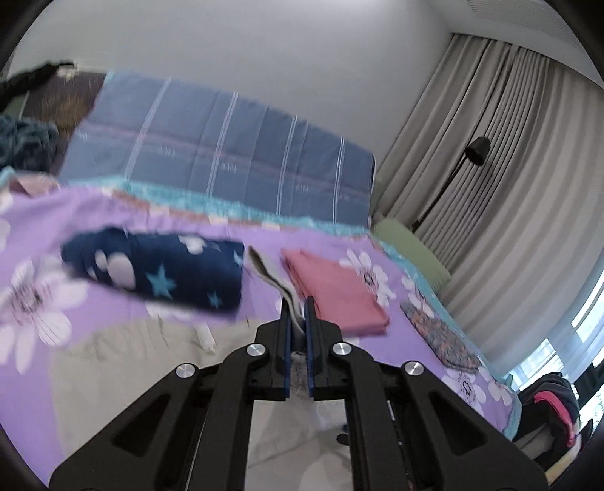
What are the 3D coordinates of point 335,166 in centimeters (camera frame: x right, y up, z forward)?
(18.5, 40.9, 115.5)

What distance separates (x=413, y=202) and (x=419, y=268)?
51.9cm

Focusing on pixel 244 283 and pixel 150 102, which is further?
pixel 150 102

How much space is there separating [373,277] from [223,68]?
44.25 inches

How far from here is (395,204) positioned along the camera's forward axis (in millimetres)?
1479

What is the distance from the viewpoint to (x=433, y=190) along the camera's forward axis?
4.167 ft

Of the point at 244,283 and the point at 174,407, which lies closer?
the point at 174,407

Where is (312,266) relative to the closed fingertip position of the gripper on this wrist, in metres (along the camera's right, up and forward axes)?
(0.033, -0.018, 0.442)

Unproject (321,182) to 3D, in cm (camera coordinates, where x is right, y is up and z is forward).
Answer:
(10.6, 30.9, 111.6)

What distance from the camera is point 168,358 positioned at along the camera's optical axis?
25.1 centimetres

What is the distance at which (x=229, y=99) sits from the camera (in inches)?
31.85

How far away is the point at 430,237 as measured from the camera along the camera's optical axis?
1228mm

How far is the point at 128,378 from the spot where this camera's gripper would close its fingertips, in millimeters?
262

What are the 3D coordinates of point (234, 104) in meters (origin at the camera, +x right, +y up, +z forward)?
(-0.273, 0.595, 0.824)

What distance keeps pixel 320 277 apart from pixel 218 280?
9.71 inches

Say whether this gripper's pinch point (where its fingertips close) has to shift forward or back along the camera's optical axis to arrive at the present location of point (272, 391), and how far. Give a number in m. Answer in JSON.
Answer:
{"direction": "back", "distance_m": 0.066}

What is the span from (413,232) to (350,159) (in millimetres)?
604

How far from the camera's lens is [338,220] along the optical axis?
1165 mm

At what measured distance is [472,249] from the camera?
1.035 m

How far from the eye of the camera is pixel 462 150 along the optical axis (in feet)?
3.515

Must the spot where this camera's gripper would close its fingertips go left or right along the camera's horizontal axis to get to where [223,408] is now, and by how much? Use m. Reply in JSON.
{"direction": "left", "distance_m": 0.020}

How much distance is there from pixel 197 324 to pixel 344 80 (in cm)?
138.6

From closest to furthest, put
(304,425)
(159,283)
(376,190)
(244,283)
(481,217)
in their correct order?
(304,425)
(159,283)
(244,283)
(481,217)
(376,190)

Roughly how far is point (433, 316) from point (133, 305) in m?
0.927

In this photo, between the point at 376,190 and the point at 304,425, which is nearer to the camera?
the point at 304,425

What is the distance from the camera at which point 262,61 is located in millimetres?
860

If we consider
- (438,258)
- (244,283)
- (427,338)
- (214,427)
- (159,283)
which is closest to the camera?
(214,427)
